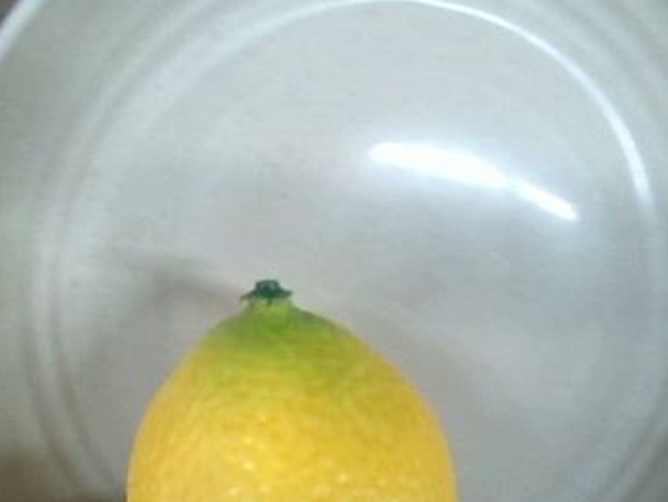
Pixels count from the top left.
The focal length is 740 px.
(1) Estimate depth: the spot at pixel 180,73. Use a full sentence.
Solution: The spot at pixel 180,73 is at a depth of 15.0 cm.
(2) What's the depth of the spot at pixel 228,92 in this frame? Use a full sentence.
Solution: The range from the camera to the spot at pixel 228,92 is 15.4 cm.
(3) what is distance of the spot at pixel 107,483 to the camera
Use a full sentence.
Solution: Judging by eye, the spot at pixel 107,483 is 15.9 cm from the camera.
